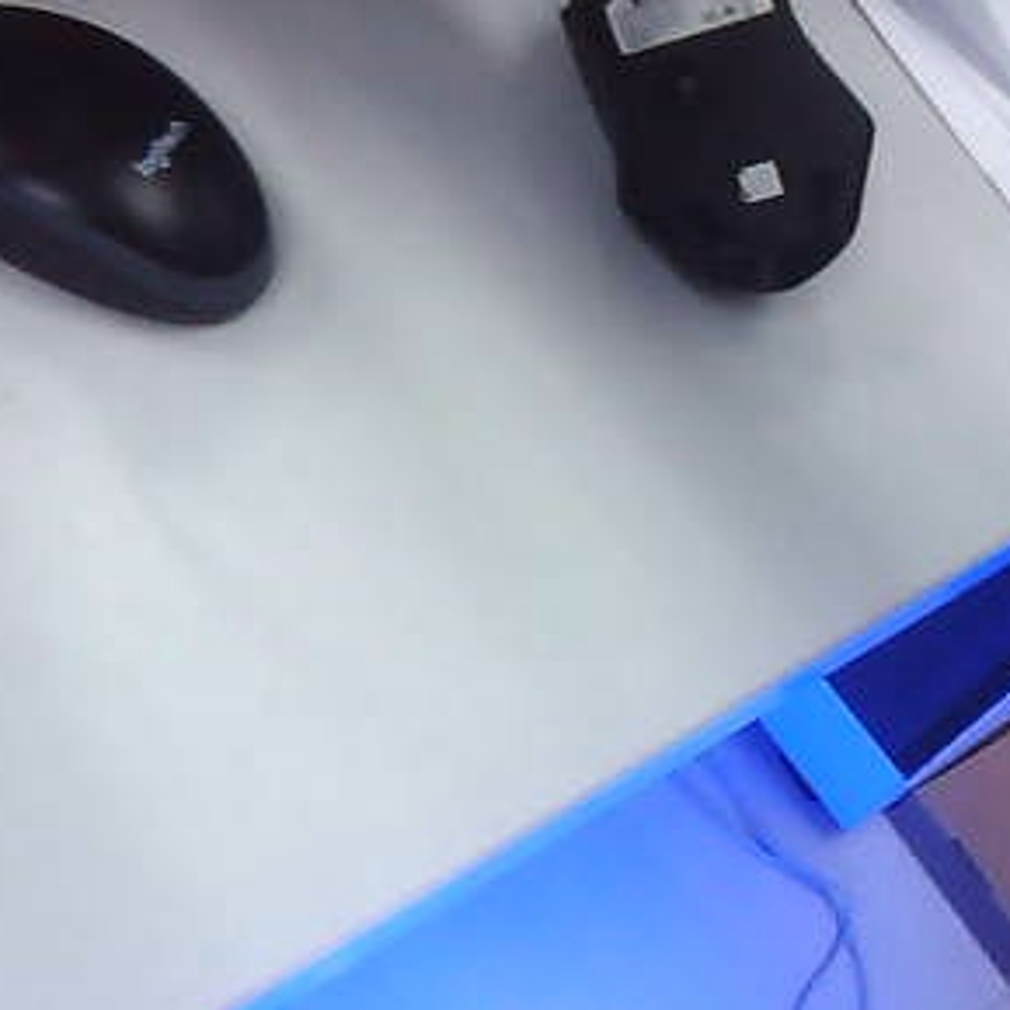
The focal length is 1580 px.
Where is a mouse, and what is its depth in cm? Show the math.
Location: (715, 120)
Endpoints: (609, 147), (806, 35)
Span in pixels = sqrt((806 - 609)**2 + (147 - 35)**2) = 227 px
Actual span ~ 6.2 cm
Distance from the camera = focal length * actual span / span in pixels = 1580 * 6.2 / 227 = 43.2 cm
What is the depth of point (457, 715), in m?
0.367
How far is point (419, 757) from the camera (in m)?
0.360
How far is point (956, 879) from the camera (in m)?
1.296
